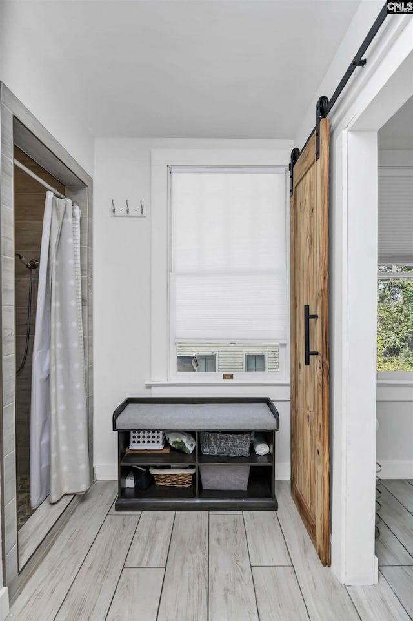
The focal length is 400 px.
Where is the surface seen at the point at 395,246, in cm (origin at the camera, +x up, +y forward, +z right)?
(49, 308, 144)

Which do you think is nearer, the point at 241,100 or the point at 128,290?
the point at 241,100

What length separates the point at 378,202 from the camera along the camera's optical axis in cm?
312

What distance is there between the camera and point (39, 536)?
2.13 m

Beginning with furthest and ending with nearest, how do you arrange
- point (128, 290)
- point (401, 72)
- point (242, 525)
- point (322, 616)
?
point (128, 290), point (242, 525), point (322, 616), point (401, 72)

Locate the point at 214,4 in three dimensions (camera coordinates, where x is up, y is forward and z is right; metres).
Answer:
(1.26, 1.67, 0.03)

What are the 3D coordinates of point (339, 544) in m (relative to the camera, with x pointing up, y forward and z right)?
(-1.08, 1.87, 0.62)

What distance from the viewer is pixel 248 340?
120 inches

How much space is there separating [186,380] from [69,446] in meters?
0.94

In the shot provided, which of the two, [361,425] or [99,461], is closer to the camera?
[361,425]

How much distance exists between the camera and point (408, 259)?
10.1ft

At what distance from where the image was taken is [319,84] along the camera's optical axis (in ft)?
7.50

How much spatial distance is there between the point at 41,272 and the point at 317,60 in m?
1.91

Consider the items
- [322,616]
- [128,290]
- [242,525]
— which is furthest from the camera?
[128,290]

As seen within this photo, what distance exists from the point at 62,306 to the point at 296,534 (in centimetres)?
193

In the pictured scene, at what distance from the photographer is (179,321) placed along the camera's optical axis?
3062mm

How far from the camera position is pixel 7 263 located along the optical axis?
171cm

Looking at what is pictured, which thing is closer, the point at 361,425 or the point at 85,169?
the point at 361,425

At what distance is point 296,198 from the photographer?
2707 millimetres

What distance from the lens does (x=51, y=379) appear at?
2.45 meters

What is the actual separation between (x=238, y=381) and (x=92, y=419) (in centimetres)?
111

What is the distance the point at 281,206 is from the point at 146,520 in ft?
7.67

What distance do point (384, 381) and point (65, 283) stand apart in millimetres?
2398
